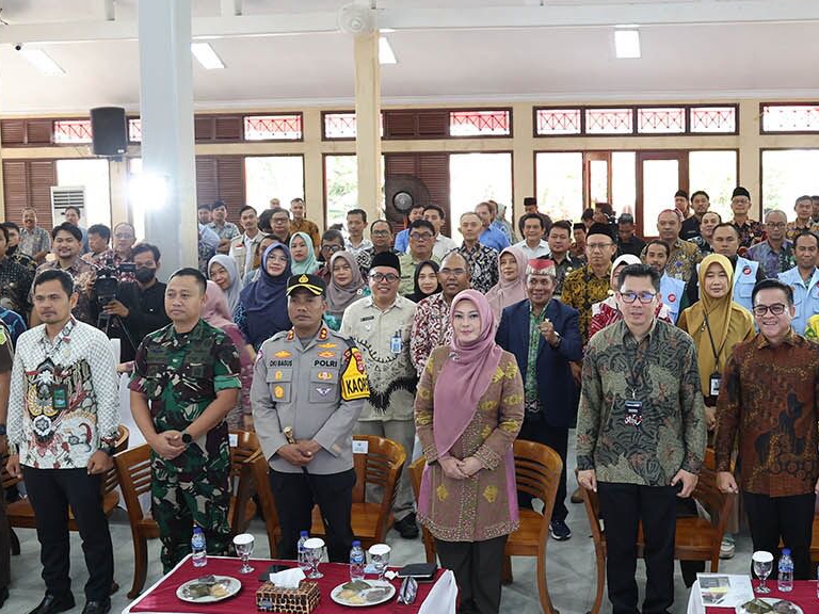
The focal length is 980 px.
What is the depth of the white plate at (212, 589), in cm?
381.3
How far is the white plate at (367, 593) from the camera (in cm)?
375.8
